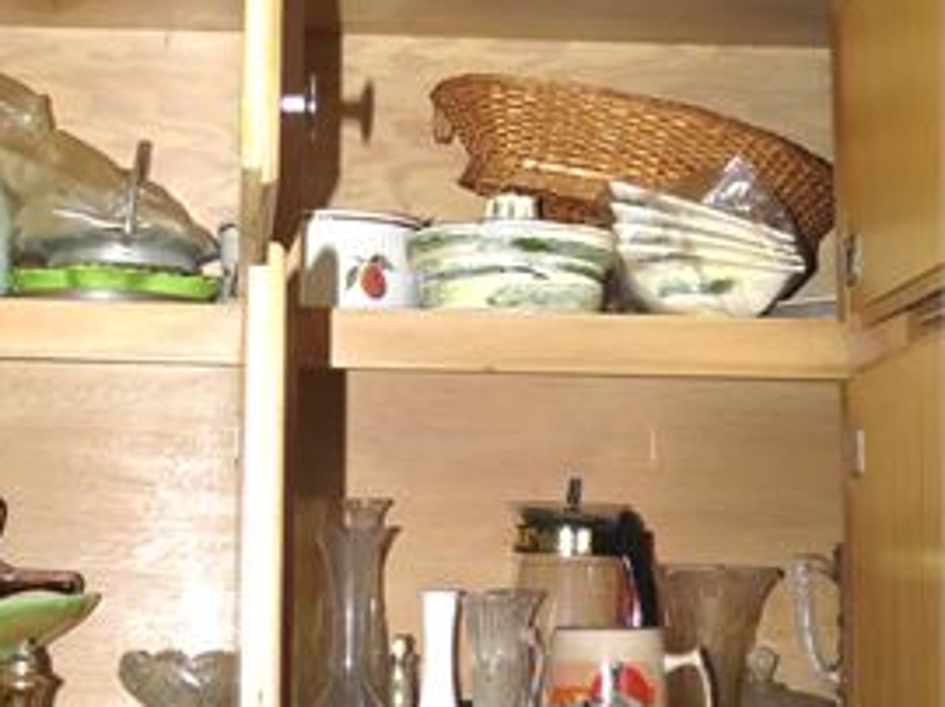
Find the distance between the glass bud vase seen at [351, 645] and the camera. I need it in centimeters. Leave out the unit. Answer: 159.9
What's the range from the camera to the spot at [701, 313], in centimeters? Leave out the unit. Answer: 152.9
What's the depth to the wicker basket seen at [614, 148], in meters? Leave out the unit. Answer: 1.583
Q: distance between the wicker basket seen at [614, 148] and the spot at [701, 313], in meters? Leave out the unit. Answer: 0.162
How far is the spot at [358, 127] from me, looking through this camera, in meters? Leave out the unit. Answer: 1.737
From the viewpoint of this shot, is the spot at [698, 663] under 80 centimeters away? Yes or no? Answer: No.
